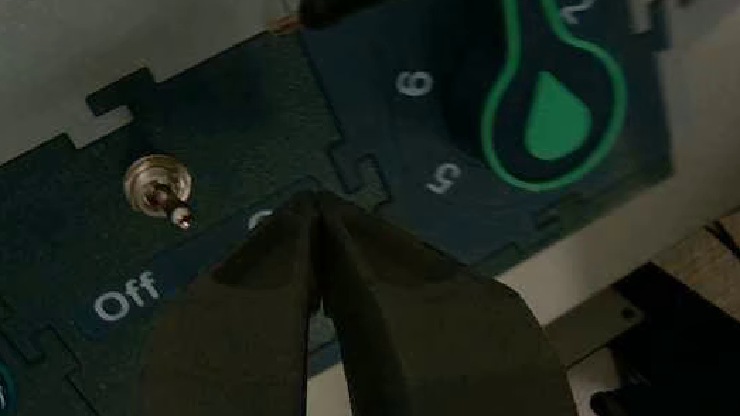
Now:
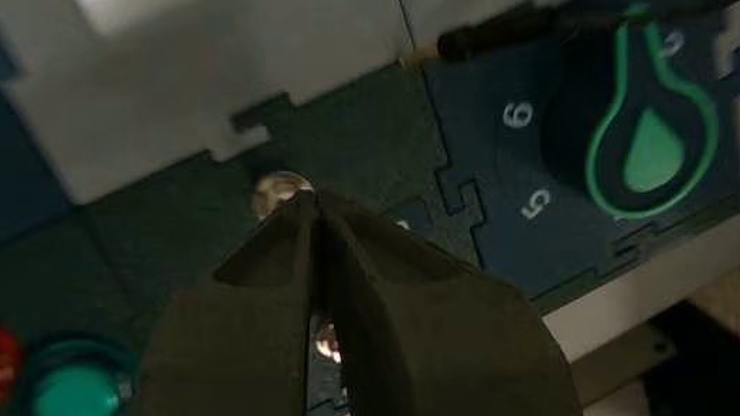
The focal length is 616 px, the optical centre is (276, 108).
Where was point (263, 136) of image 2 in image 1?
[127, 117]
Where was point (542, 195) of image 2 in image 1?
[450, 169]
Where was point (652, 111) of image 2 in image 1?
[550, 73]
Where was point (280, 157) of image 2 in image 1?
[148, 139]
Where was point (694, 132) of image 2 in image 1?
[599, 94]
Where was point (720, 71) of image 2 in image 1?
[636, 27]
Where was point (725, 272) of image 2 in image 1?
[681, 236]
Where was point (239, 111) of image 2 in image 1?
[96, 91]
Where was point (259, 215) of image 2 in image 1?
[133, 203]
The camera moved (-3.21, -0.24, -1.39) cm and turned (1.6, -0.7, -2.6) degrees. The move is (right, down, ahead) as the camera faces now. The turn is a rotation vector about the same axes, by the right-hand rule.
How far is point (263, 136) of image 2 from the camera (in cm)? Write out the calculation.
Same point in image 1: (127, 117)
Lens distortion: small
With the camera's turn undone = (127, 117) rotated by (-1.6, 0.7, 2.6) degrees = (134, 128)
Disparity in x = 134 - 263 = -129 px
Pixels from centre = 134 - 276 = -142 px
Depth = (focal length * move right - pixels from centre * move ahead) / disparity = (616 * (-3.21) - (-142) * (-1.39)) / (-129) = (-1977.36 - 197.38) / (-129) = -2174.74 / (-129) = 16.9 cm
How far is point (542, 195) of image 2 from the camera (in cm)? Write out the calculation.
Same point in image 1: (450, 169)
Lens distortion: small
With the camera's turn undone = (450, 169) rotated by (-1.6, 0.7, 2.6) degrees = (455, 195)
Disparity in x = 455 - 542 = -87 px
Pixels from centre = 455 - 276 = 179 px
Depth = (focal length * move right - pixels from centre * move ahead) / disparity = (616 * (-3.21) - 179 * (-1.39)) / (-87) = (-1977.36 - (-248.81)) / (-87) = -1728.55 / (-87) = 19.9 cm
